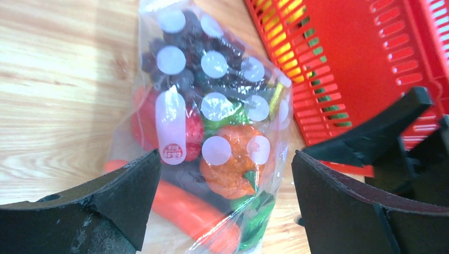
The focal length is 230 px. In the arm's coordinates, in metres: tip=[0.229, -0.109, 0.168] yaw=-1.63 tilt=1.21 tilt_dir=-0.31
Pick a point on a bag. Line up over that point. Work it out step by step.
Bag: pixel (209, 115)
Going straight down, the gripper lands at: (182, 164)
Gap right in the picture ≈ 0.012 m
Gap up in the picture ≈ 0.043 m
Picture right, in the arm's axes = (cos(yaw), sin(yaw)) = (cos(-1.63), sin(-1.63)) = (-0.059, -0.998)
Picture up, in the arm's axes = (-sin(yaw), cos(yaw)) = (0.998, -0.059)
Move = gap right × picture right + gap up × picture up = 0.012 × (-0.059, -0.998) + 0.043 × (0.998, -0.059) = (0.042, -0.015) m
New position = tip + move = (0.229, -0.109) + (0.042, -0.015) = (0.271, -0.124) m
Length of the move = √(0.042² + (-0.015)²) = 0.045 m
Lined up before the move (within 0.02 m)? 0.045 ≥ 0.02, so no
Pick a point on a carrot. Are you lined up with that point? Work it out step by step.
Carrot: pixel (197, 218)
Going straight down, the gripper lands at: (182, 164)
Gap right in the picture ≈ 0.029 m
Gap up in the picture ≈ -0.051 m
Picture right, in the arm's axes = (cos(yaw), sin(yaw)) = (cos(-1.63), sin(-1.63)) = (-0.059, -0.998)
Picture up, in the arm's axes = (-sin(yaw), cos(yaw)) = (0.998, -0.059)
Move = gap right × picture right + gap up × picture up = 0.029 × (-0.059, -0.998) + (-0.051) × (0.998, -0.059) = (-0.053, -0.026) m
New position = tip + move = (0.229, -0.109) + (-0.053, -0.026) = (0.176, -0.135) m
Length of the move = √((-0.053)² + (-0.026)²) = 0.059 m
Lined up (within 0.02 m)? 0.059 ≥ 0.02, so no
